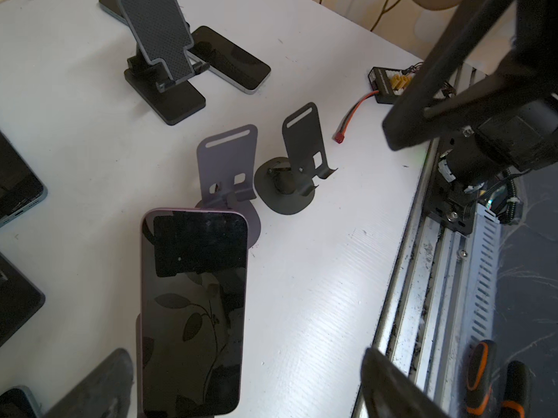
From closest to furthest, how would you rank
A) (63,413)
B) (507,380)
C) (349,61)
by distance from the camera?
(63,413)
(507,380)
(349,61)

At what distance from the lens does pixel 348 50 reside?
52.9 cm

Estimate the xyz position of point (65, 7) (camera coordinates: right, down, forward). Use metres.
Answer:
(-0.354, -0.314, 0.392)

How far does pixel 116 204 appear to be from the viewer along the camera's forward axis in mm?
285

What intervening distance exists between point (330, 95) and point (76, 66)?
402 millimetres

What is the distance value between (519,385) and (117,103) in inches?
22.79

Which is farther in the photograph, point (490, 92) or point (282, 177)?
point (282, 177)

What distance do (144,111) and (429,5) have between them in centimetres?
59.8

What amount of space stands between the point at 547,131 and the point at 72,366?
0.54 meters

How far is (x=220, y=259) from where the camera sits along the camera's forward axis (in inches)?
6.72

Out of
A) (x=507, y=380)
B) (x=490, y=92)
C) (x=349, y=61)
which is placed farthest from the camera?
(x=349, y=61)

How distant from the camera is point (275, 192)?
0.35 m

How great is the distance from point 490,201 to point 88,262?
565 mm

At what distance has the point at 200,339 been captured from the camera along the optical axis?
173mm

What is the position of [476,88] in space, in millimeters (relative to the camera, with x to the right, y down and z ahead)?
(87, -50, 128)

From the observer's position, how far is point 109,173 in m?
0.30

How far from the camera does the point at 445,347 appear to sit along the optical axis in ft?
1.05

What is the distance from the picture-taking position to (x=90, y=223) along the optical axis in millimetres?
268

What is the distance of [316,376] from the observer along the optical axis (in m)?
0.27

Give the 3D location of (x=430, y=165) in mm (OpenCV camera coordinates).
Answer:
(240, -65, 449)

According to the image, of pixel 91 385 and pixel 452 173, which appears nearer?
pixel 91 385

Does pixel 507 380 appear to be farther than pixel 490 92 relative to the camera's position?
Yes

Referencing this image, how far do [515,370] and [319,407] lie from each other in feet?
0.74
